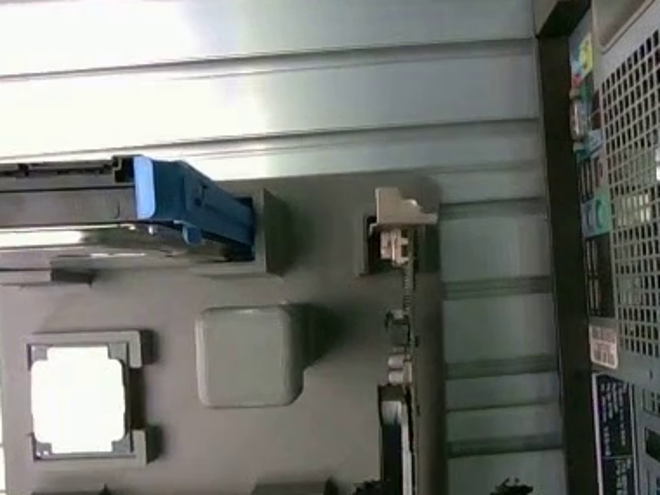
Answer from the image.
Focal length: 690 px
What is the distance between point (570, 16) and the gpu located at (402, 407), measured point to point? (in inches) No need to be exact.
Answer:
approximately 7 inches
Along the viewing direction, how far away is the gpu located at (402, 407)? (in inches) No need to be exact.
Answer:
approximately 10 inches
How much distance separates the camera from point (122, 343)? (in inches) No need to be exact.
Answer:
approximately 13 inches
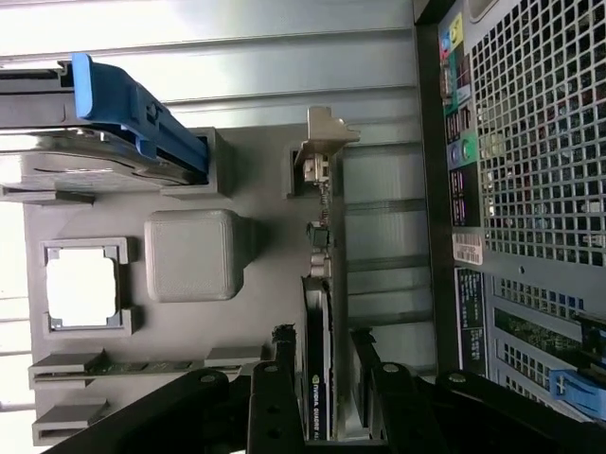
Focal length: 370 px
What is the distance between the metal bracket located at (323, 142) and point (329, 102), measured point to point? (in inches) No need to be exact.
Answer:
approximately 5 inches
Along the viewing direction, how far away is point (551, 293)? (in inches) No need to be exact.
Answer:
approximately 6 inches
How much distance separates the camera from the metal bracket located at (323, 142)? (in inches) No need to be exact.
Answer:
approximately 6 inches
